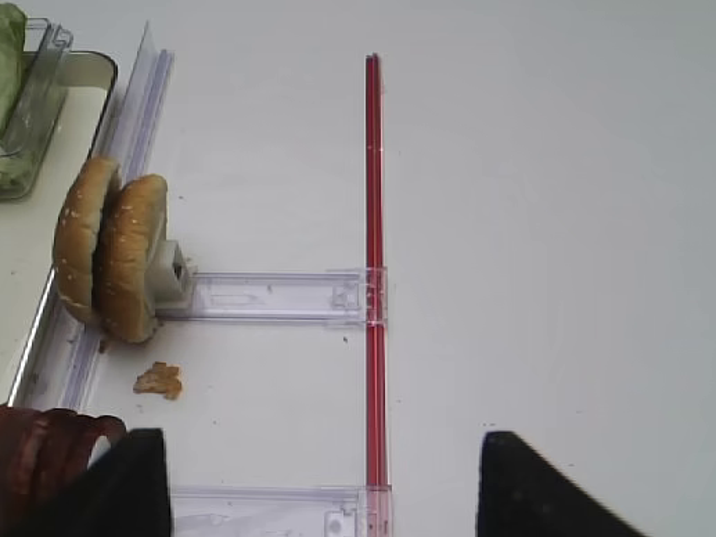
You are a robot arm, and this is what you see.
(1) How much reach is still needed along the approach axis to get level with the patties at (x=32, y=462) in mm? A rough figure will do. Format: JSON
Solution: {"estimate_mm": 123}
(2) Am I to the right of the patties at (x=32, y=462), meaning I should slide left? Format: JSON
Solution: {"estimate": true}
